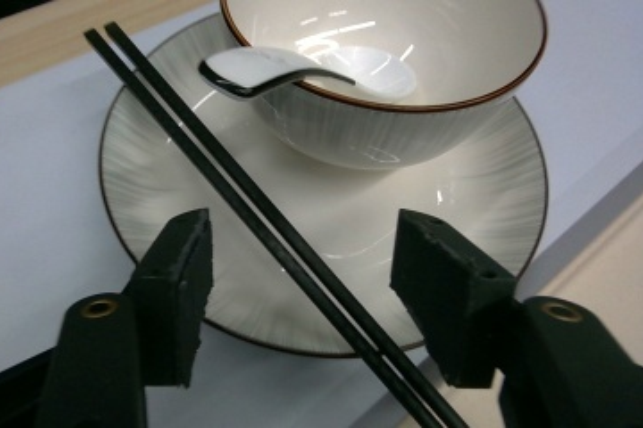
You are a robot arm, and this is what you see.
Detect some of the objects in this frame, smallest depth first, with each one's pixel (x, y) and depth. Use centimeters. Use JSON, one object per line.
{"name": "white soup spoon", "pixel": [242, 72], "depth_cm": 9.3}
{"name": "white ceramic bowl", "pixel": [467, 57], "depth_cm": 16.2}
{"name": "white ceramic plate", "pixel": [492, 188], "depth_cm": 16.7}

